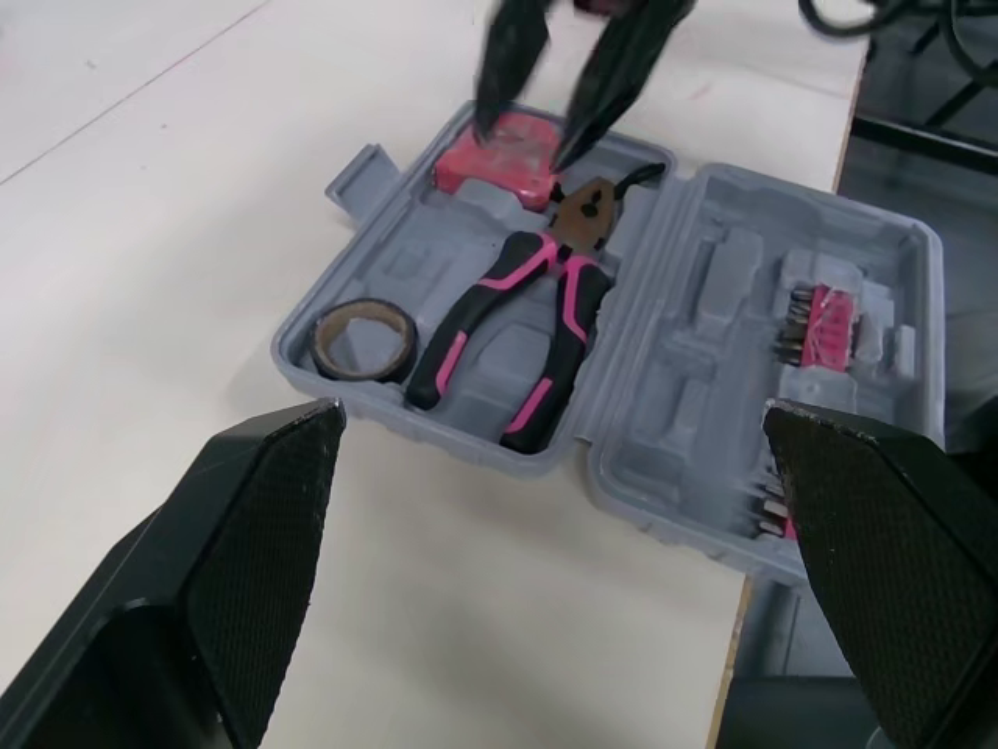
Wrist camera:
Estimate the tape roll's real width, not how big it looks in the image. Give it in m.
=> 0.04
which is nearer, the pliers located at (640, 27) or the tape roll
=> pliers
